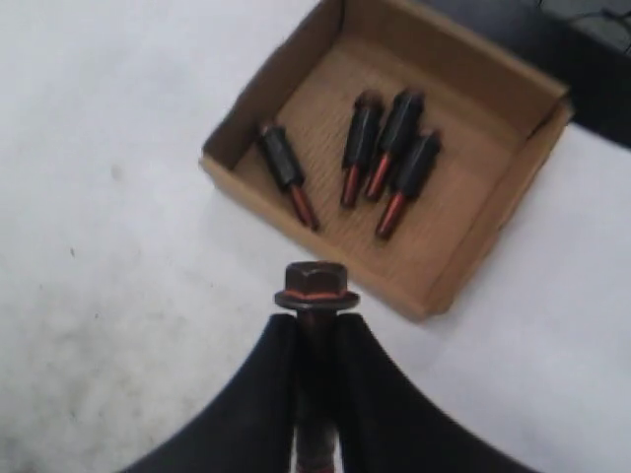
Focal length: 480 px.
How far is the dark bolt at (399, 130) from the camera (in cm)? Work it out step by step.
Physical size ≈ 7.6 cm
Edges: (373, 201), (414, 91)
Size in the image = sqrt((414 - 373)^2 + (201 - 91)^2) = 117 px
Distance = focal length * physical size / size in the image = 480 * 7.6 / 117 = 31.2 cm
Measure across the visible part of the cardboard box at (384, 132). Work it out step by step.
Physical size ≈ 16.7 cm
Edges: (272, 56), (508, 217)
Size in the image = sqrt((508 - 272)^2 + (217 - 56)^2) = 286 px
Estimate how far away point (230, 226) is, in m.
0.299
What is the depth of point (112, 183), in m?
0.308
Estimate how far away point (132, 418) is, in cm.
26.5
